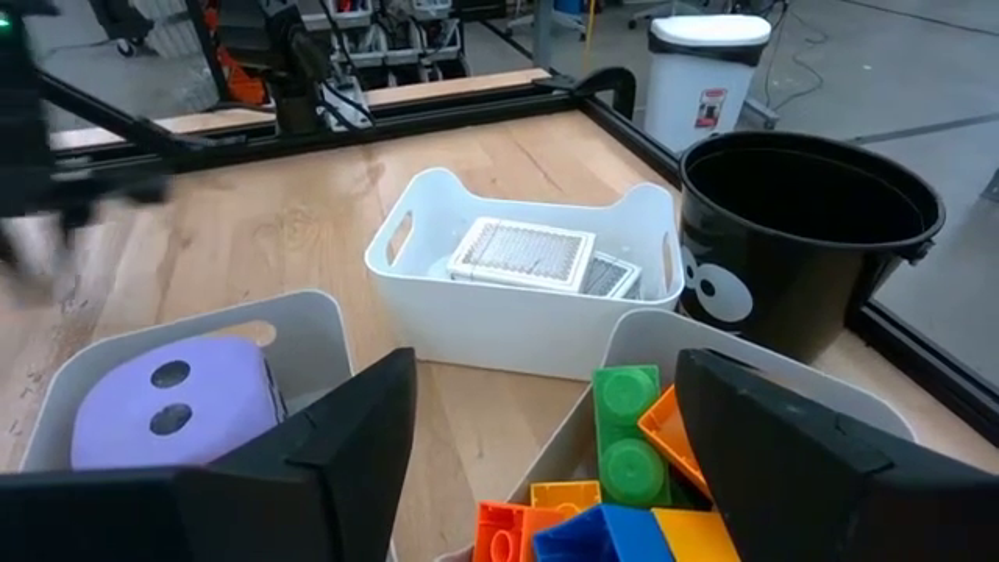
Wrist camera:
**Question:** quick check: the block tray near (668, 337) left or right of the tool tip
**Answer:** right

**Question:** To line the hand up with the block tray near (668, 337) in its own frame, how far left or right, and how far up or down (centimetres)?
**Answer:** 7.9 right; 6.8 down

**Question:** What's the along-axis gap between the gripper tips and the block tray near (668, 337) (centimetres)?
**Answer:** 15.0

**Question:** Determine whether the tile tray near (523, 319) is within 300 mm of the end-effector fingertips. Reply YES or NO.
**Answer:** YES

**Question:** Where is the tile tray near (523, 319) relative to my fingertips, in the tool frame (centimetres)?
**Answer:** 0.1 right; 7.0 down; 17.9 forward

